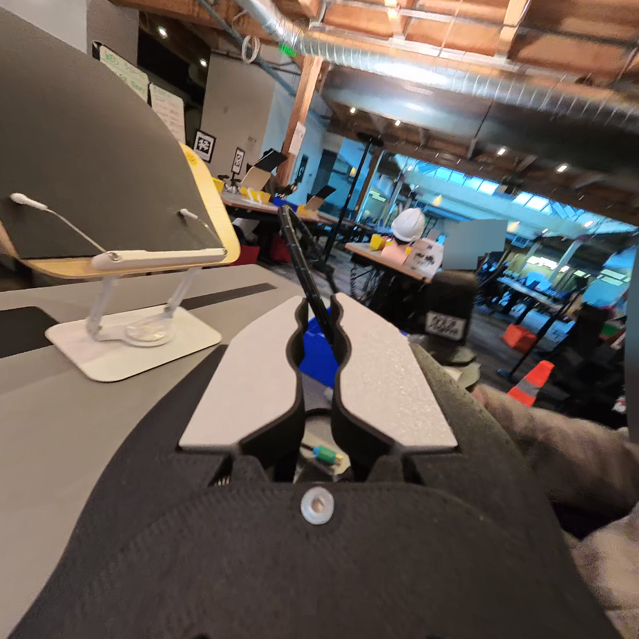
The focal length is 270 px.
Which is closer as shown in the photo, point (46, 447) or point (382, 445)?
point (382, 445)

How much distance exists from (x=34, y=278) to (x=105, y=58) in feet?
4.40

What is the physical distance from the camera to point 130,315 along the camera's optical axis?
514 millimetres

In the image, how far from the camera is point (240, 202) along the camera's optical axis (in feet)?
8.14

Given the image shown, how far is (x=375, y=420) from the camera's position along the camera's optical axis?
0.07 meters

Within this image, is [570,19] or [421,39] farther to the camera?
[421,39]

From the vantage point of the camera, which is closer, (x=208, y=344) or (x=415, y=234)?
(x=208, y=344)

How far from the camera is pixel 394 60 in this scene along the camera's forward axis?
3.20 m

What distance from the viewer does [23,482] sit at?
250 mm

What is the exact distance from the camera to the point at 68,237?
30.0cm

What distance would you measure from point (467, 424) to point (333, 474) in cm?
35.2

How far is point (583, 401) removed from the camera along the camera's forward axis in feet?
6.66

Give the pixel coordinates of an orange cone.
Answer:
(531, 380)

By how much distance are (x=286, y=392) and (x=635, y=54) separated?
469.5cm

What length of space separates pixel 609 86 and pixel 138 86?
4.42 m

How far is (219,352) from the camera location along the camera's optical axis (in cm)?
9.0

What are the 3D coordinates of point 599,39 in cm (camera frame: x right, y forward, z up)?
(230.9, 220.7, 230.9)

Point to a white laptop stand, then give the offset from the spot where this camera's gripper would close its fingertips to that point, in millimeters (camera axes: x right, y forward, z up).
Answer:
(134, 338), offset (-313, 311, -43)

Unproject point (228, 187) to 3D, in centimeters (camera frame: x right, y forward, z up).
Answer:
(-98.8, 289.9, 142.7)

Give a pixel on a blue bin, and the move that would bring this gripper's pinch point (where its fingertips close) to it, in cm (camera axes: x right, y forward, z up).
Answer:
(318,359), offset (-0.3, 37.5, -8.9)
